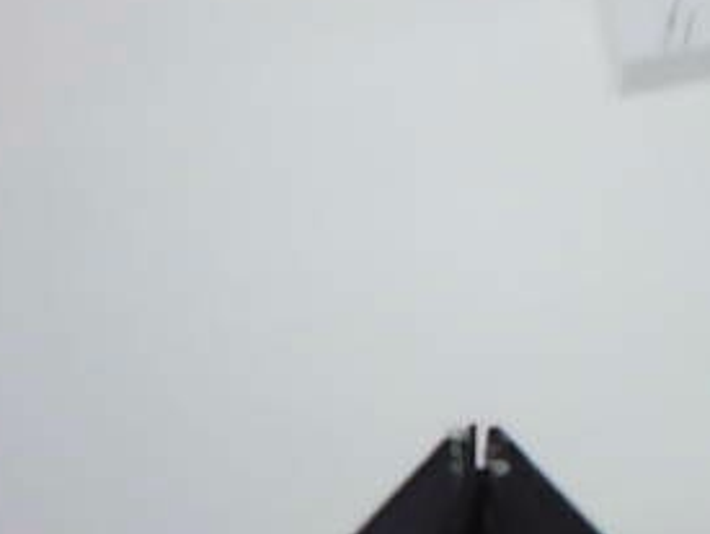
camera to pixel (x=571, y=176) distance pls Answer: 78 centimeters
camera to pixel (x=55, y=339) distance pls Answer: 86 centimeters
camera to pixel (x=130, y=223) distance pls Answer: 84 centimeters
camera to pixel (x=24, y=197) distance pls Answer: 85 centimeters
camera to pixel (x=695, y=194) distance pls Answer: 77 centimeters
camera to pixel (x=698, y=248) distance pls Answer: 77 centimeters
